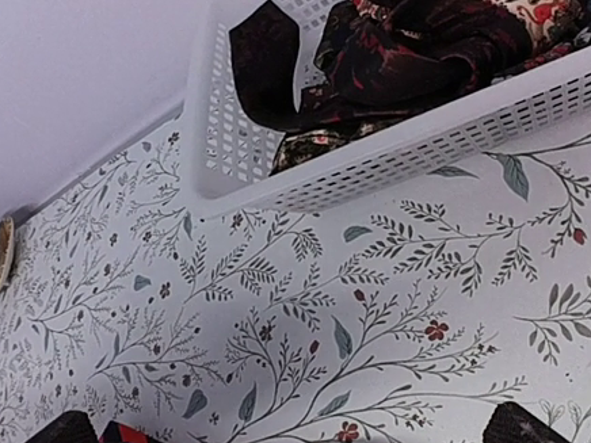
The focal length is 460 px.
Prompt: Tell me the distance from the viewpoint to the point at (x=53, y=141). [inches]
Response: 24.8 inches

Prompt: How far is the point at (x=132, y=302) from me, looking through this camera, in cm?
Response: 47.8 centimetres

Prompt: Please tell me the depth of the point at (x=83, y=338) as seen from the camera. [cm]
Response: 51.4 centimetres

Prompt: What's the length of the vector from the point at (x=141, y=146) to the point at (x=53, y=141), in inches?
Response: 6.8 inches

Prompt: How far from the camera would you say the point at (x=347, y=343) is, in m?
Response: 0.314 metres

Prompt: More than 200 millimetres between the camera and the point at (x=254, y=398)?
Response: Yes

